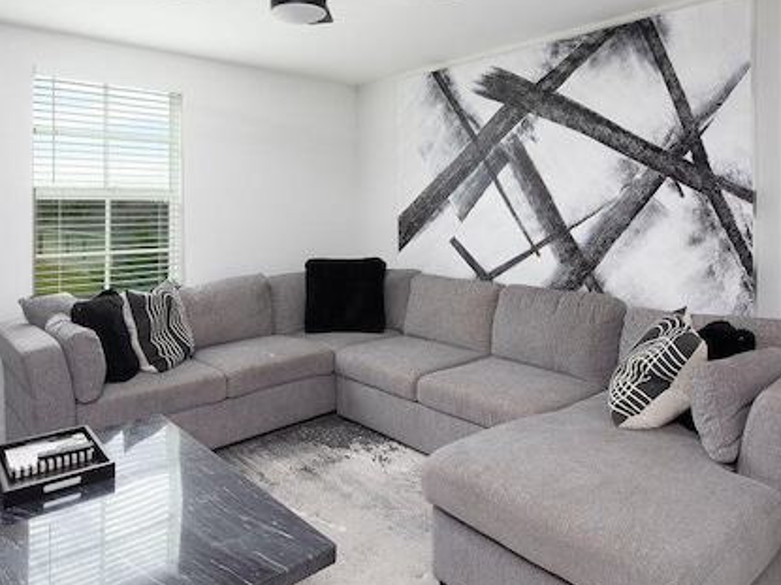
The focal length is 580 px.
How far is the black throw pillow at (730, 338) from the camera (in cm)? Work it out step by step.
Edges: (706, 350), (755, 335)
Actual size: about 20.8 cm
Size in the image = sqrt((755 - 706)^2 + (350 - 335)^2) = 51 px
Depth = focal length * actual size / size in the image = 580 * 20.8 / 51 = 236.5 cm
